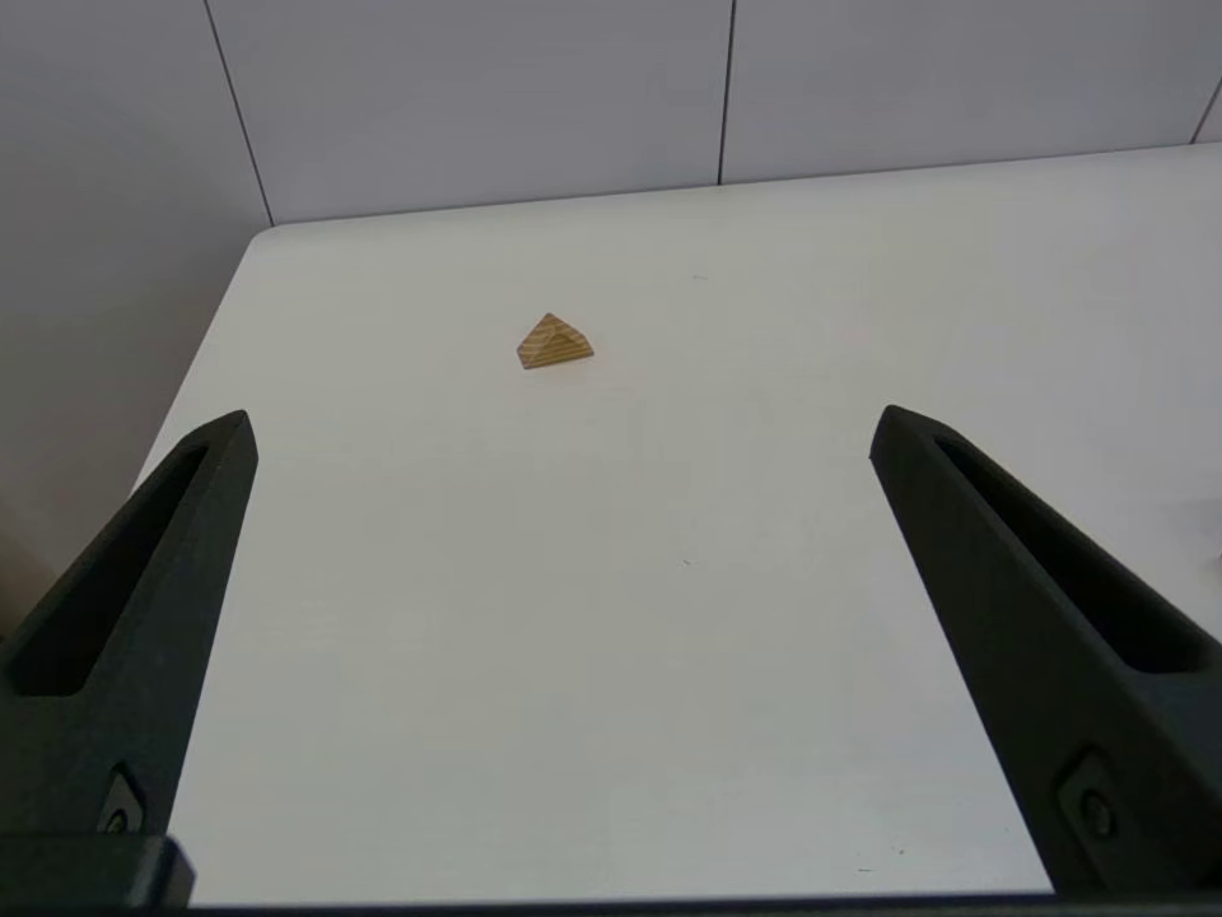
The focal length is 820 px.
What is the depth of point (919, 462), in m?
0.11
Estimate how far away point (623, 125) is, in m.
0.67
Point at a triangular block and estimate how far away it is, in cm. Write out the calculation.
Pixel: (558, 345)
Edges: (520, 345), (581, 332)
Apparent size = √((581 − 520)² + (345 − 332)²) = 62 px
True size ≈ 4.2 cm
Distance from the camera = focal length × true size ÷ apparent size = 820 × 4.2 ÷ 62 = 55.5 cm
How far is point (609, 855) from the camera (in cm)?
30.9
